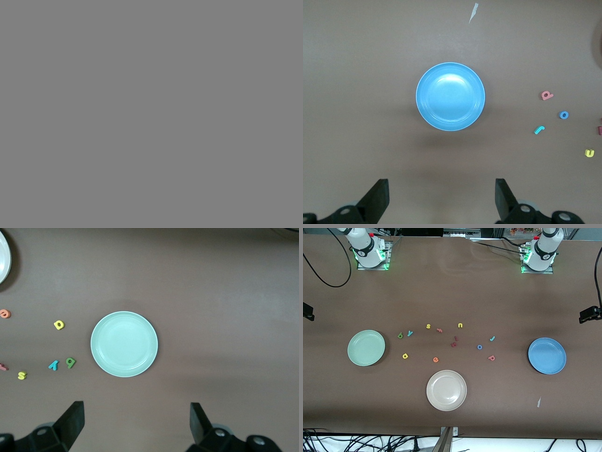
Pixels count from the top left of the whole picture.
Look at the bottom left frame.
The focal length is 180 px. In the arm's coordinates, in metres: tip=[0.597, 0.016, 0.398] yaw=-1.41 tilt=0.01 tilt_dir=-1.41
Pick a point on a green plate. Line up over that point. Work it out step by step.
Green plate: pixel (124, 344)
Spot straight below the gripper: (144, 345)
Offset right in the picture: about -0.062 m
Offset up in the picture: about 0.002 m
Picture right, in the arm's axes = (cos(yaw), sin(yaw)) = (cos(-1.41), sin(-1.41)) = (0.160, -0.987)
Picture up, in the arm's axes = (-sin(yaw), cos(yaw)) = (0.987, 0.160)
Move = offset right * picture right + offset up * picture up = -0.062 * (0.160, -0.987) + 0.002 * (0.987, 0.160) = (-0.008, 0.062) m
New position = tip + move = (0.597, 0.016) + (-0.008, 0.062) = (0.589, 0.078) m
Length of the move = sqrt((-0.008)^2 + 0.062^2) = 0.063 m
Already lined up (within 0.02 m)? 0.063 >= 0.02, so no
